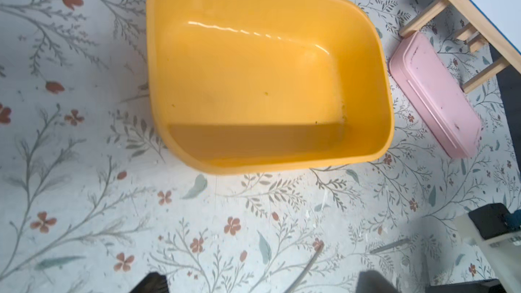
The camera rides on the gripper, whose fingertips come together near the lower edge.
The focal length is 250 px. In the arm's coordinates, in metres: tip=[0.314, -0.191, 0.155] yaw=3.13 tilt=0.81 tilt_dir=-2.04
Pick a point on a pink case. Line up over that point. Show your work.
Pink case: pixel (425, 81)
Where the gripper would land: (193, 242)
Gap right in the picture ≈ 0.320 m
Gap up in the picture ≈ 0.199 m
Picture right, in the arm's axes = (cos(yaw), sin(yaw)) = (cos(3.13), sin(3.13)) = (-1.000, 0.012)
Picture up, in the arm's axes = (-sin(yaw), cos(yaw)) = (-0.012, -1.000)
Move = gap right · picture right + gap up · picture up = 0.320 · (-1.000, 0.012) + 0.199 · (-0.012, -1.000) = (-0.322, -0.195) m
Goal = tip + move = (0.314, -0.191) + (-0.322, -0.195) = (-0.008, -0.386) m
Distance to move = √((-0.322)² + (-0.195)²) = 0.376 m
Lined up before the move (within 0.02 m)? 0.376 ≥ 0.02, so no
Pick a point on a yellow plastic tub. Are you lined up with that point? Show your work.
Yellow plastic tub: pixel (268, 76)
Where the gripper would land: (193, 242)
Gap right in the picture ≈ 0.071 m
Gap up in the picture ≈ 0.163 m
Picture right, in the arm's axes = (cos(yaw), sin(yaw)) = (cos(3.13), sin(3.13)) = (-1.000, 0.012)
Picture up, in the arm's axes = (-sin(yaw), cos(yaw)) = (-0.012, -1.000)
Move = gap right · picture right + gap up · picture up = 0.071 · (-1.000, 0.012) + 0.163 · (-0.012, -1.000) = (-0.073, -0.162) m
Goal = tip + move = (0.314, -0.191) + (-0.073, -0.162) = (0.241, -0.353) m
Distance to move = √((-0.073)² + (-0.162)²) = 0.178 m
Lined up (within 0.02 m)? 0.178 ≥ 0.02, so no
